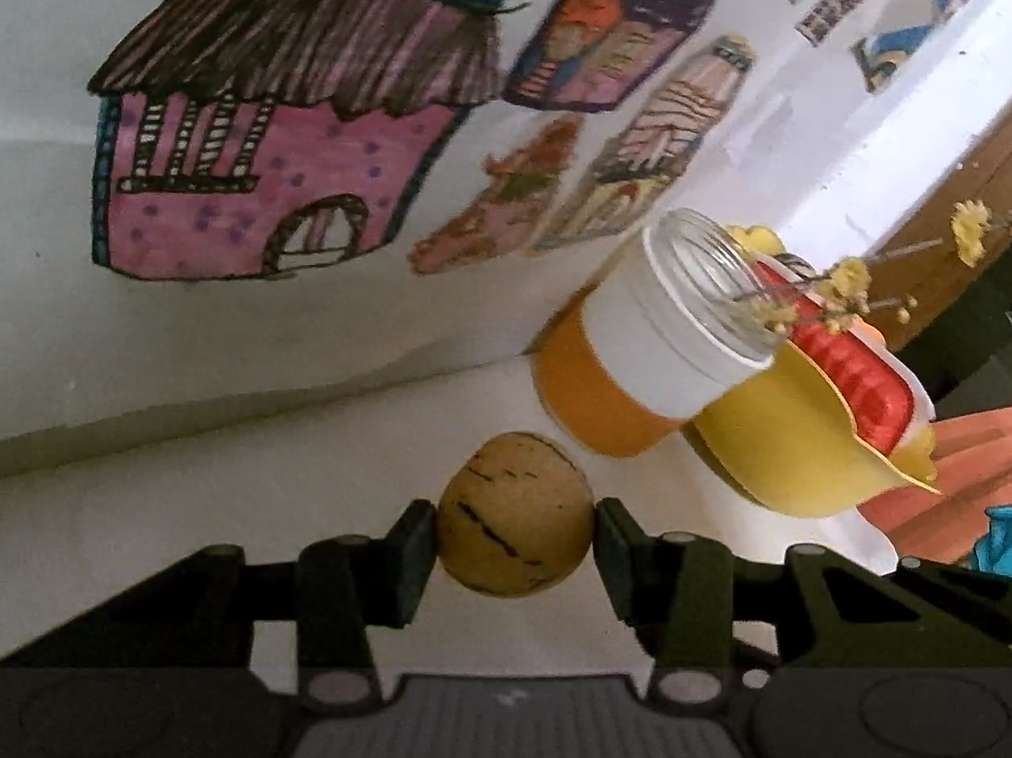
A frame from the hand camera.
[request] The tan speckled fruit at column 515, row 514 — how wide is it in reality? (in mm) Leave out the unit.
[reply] 44
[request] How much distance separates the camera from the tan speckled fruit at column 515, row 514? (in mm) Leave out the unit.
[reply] 143
